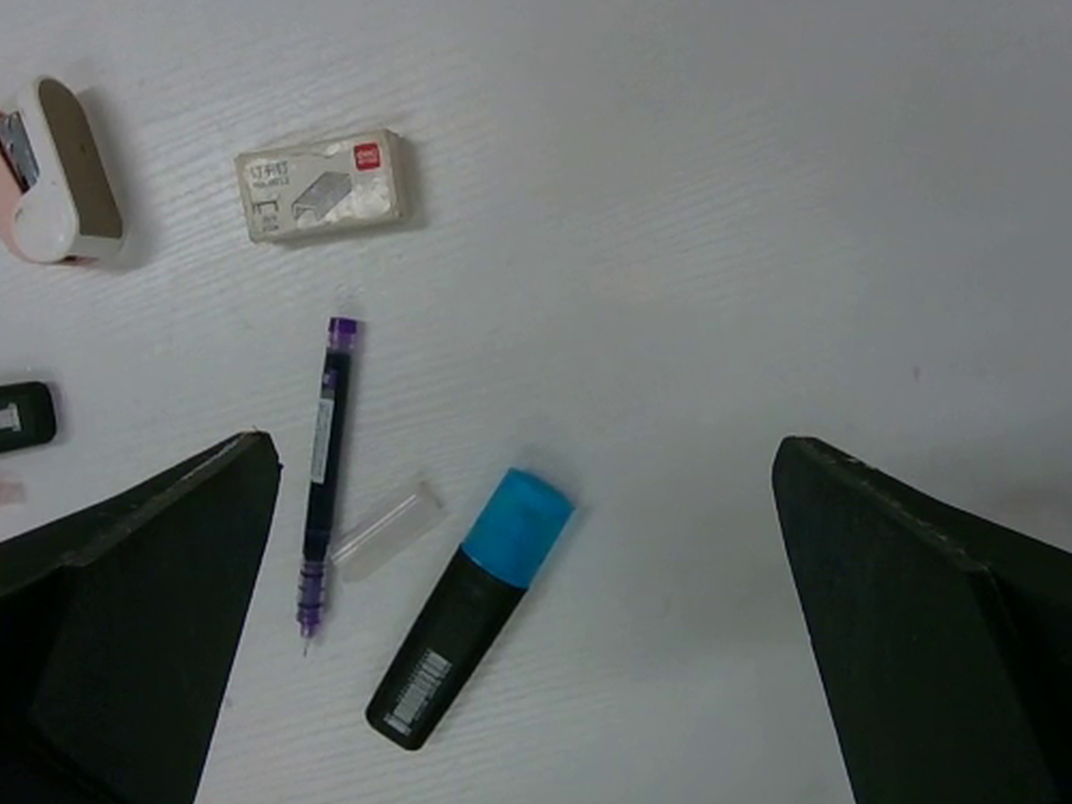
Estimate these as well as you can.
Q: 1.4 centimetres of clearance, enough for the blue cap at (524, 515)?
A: no
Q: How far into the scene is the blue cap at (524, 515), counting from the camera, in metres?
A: approximately 0.277 metres
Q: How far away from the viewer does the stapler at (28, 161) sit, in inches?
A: approximately 11.3 inches
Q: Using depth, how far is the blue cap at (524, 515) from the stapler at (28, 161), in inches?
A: approximately 8.1 inches
